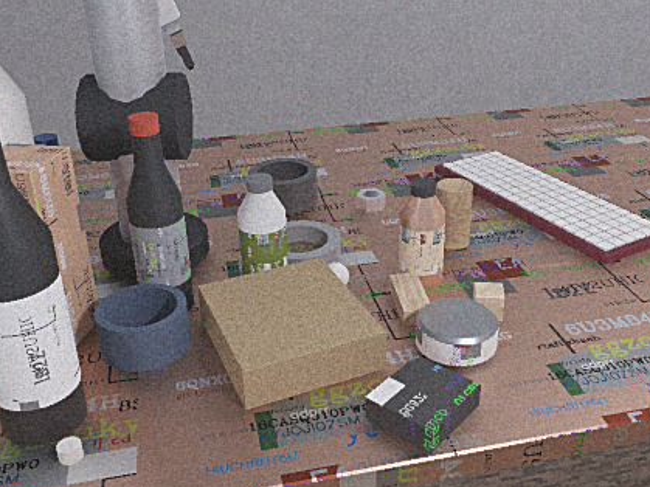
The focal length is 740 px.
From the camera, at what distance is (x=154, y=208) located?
0.782 meters

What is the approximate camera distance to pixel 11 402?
0.649 meters

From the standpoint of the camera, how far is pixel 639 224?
0.990 meters

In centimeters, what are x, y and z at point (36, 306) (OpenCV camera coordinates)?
(-23.8, 5.2, 61.6)

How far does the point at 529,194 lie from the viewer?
1084 millimetres

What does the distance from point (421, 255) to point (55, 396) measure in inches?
16.87

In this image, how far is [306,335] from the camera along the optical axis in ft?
2.398

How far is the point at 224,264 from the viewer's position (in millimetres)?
954

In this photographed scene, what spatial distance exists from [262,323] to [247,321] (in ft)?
0.054

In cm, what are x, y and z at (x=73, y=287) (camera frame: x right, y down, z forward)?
(-26.6, 4.7, 78.8)

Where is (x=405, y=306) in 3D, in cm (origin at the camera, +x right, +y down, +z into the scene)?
(8.9, 6.9, 82.0)

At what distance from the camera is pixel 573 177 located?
3.854ft

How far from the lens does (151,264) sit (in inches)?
31.99

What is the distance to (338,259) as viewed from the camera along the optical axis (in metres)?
0.955

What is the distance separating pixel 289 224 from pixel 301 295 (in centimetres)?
21.9

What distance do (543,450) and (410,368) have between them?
13.9cm
